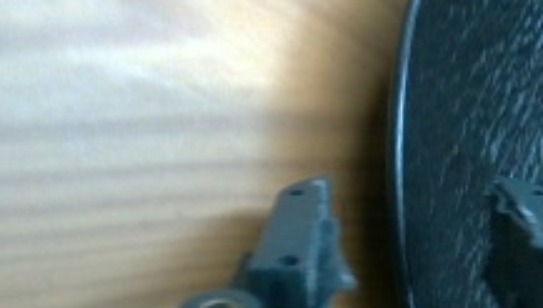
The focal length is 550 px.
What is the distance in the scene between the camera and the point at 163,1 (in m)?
0.117

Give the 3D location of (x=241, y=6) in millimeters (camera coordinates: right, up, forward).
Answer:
(-6, 33, 128)

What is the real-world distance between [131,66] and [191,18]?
1.8 cm

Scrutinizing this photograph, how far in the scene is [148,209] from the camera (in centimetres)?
10.7

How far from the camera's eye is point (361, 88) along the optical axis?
0.146 m

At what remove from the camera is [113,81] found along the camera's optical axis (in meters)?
0.108

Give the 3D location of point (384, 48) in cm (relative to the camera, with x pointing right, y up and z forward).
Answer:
(3.3, 3.0, 15.6)

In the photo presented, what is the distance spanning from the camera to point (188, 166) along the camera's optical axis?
11.4 centimetres

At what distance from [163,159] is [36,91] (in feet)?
0.080

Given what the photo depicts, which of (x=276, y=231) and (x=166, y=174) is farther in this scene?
(x=166, y=174)

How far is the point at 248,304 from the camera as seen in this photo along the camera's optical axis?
0.228 feet

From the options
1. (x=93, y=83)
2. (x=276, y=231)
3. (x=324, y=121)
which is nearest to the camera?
(x=276, y=231)

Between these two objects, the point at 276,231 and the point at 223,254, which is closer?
the point at 276,231

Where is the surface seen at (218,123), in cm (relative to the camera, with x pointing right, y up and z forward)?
(-1.1, 0.6, 12.0)

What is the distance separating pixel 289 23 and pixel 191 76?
0.032m

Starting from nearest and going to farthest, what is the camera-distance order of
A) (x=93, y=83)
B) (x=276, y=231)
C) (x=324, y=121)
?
(x=276, y=231) < (x=93, y=83) < (x=324, y=121)

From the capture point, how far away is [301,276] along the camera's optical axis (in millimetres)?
72

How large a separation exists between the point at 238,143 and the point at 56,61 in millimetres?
38

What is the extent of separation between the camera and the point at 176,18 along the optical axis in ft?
0.386

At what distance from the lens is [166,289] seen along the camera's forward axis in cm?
10.7

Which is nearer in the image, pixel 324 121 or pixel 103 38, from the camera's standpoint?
pixel 103 38

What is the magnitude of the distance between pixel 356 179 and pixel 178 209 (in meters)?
0.045

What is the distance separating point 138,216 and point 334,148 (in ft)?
0.177
